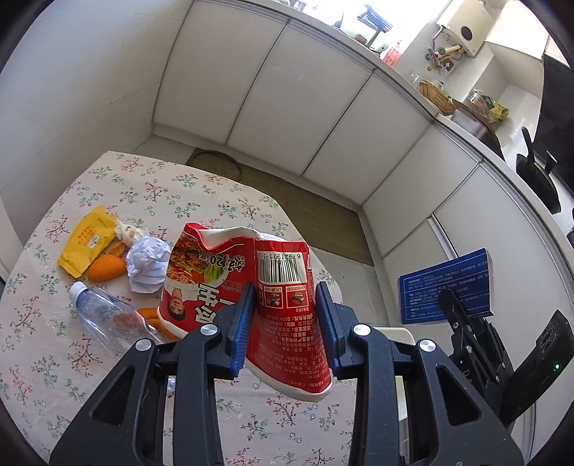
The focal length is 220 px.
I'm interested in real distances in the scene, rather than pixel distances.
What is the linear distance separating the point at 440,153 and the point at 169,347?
41.62 inches

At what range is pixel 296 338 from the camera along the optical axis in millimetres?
97

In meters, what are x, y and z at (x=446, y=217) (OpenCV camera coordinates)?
(0.597, -0.064, 0.669)

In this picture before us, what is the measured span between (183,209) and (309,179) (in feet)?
2.649

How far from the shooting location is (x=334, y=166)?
1.022m

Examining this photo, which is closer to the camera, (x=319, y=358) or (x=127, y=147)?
(x=319, y=358)

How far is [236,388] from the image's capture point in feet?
0.767

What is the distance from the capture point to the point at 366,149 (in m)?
0.946

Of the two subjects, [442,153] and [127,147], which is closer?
[127,147]

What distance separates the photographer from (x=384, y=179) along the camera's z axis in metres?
1.068

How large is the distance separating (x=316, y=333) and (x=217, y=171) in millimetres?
931

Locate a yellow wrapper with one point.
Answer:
(88, 240)

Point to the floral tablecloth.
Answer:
(107, 358)

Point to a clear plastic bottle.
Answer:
[107,315]

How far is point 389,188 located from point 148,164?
40.79 inches

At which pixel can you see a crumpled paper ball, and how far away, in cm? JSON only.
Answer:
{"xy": [147, 263], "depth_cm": 22.3}

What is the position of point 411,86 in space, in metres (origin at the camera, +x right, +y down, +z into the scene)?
(0.538, -0.640, 0.682)

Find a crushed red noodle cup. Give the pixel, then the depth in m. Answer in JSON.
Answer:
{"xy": [281, 334], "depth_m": 0.099}

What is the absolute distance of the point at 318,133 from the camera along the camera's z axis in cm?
89.7

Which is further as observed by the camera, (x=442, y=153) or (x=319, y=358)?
(x=442, y=153)

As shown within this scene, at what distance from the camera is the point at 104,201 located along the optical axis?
0.292m

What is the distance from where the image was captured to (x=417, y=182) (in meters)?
0.845
